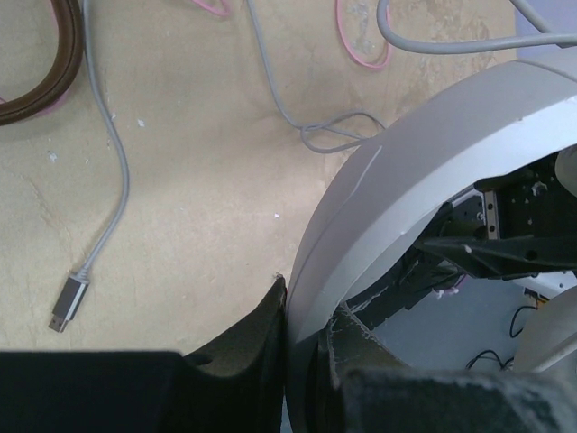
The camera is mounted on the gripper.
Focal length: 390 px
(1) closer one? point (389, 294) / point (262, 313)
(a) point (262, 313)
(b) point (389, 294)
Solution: a
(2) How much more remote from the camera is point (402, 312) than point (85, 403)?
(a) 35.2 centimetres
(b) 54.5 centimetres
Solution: b
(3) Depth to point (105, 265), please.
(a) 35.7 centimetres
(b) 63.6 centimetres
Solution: a
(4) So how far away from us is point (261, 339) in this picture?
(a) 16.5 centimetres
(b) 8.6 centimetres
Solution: b
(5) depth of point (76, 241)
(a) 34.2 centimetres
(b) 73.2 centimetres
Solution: a
